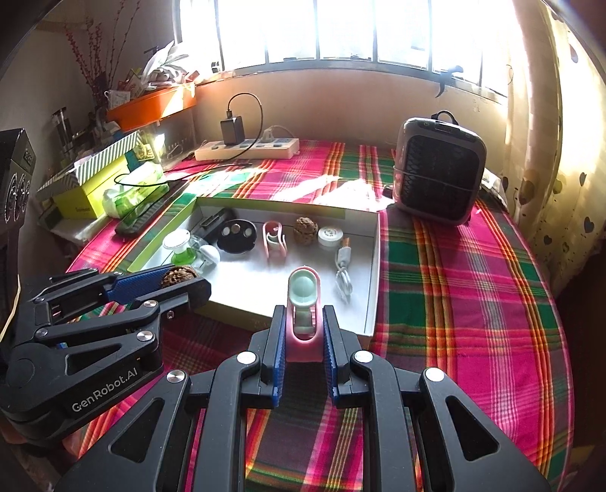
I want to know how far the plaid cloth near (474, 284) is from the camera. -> 20 cm.
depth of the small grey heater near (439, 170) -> It's about 23 cm away.
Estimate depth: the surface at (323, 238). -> That's 24 cm.
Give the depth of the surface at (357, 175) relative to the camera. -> 39 cm from the camera.
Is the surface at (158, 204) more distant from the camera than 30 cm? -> yes
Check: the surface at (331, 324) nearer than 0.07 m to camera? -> no
